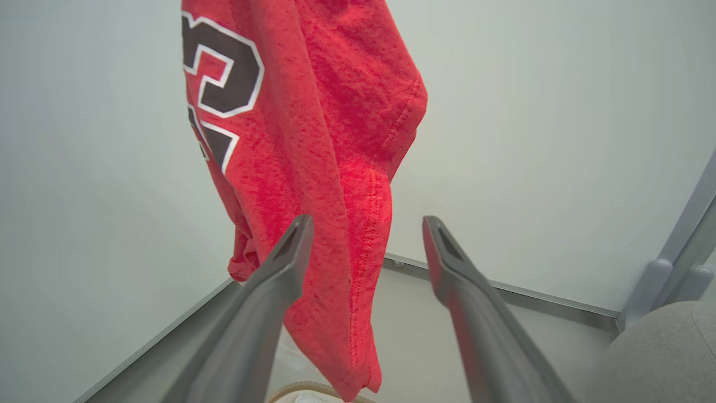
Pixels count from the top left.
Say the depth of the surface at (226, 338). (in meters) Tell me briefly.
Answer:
The surface at (226, 338) appears at a camera distance of 0.063m.
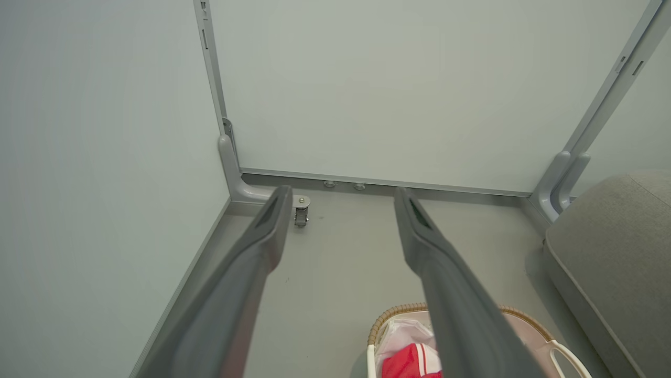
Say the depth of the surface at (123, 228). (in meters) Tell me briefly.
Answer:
The surface at (123, 228) appears at a camera distance of 0.304m.
